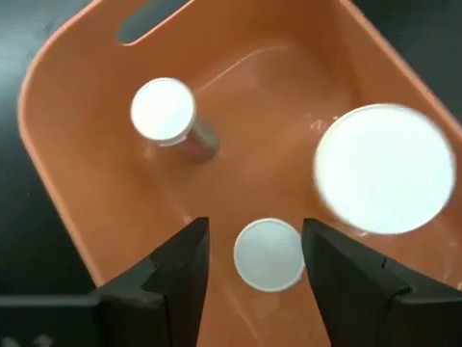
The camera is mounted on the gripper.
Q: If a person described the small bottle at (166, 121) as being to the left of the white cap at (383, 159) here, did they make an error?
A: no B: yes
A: A
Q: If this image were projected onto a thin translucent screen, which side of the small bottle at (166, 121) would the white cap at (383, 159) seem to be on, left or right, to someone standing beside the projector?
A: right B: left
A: A
